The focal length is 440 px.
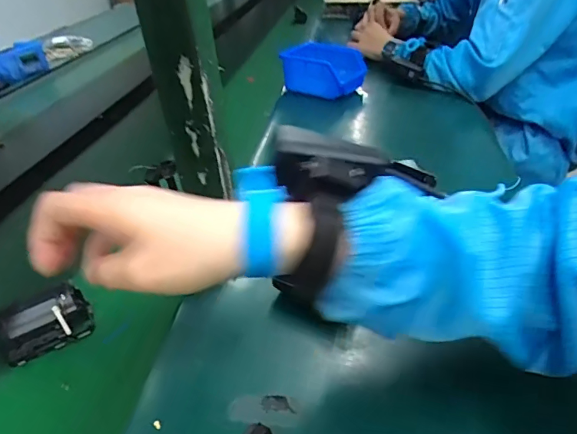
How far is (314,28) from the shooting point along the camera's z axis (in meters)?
1.640

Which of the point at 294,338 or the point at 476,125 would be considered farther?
the point at 476,125

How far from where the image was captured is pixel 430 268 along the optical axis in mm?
249

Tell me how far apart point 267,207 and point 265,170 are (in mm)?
29

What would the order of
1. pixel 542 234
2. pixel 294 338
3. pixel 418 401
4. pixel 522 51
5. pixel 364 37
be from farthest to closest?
pixel 364 37 > pixel 522 51 > pixel 294 338 > pixel 418 401 > pixel 542 234

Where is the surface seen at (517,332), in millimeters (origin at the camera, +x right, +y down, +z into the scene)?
(141, 71, 274)

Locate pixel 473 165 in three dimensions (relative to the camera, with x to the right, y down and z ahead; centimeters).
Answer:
(39.3, -10.9, 94.3)

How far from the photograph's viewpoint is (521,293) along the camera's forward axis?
0.263 m

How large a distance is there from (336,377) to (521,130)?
80.6cm

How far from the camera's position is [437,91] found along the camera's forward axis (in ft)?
2.851

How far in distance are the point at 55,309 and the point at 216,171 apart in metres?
0.182

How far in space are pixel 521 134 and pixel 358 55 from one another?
0.393 meters

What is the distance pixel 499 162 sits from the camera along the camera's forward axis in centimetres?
94.8

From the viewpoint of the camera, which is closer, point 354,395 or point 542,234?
point 542,234

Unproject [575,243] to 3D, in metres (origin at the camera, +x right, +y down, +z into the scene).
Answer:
(0.160, 0.015, 0.248)

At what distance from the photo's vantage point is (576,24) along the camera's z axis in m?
0.819

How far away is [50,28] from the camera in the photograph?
1.595 m

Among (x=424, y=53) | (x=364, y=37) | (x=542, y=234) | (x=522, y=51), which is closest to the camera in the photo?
(x=542, y=234)

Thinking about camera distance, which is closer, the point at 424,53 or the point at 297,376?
the point at 297,376

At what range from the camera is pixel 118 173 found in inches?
24.03

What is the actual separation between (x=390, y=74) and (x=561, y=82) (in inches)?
13.46

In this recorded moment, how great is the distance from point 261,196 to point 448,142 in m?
0.752

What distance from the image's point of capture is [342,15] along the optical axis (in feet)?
5.029
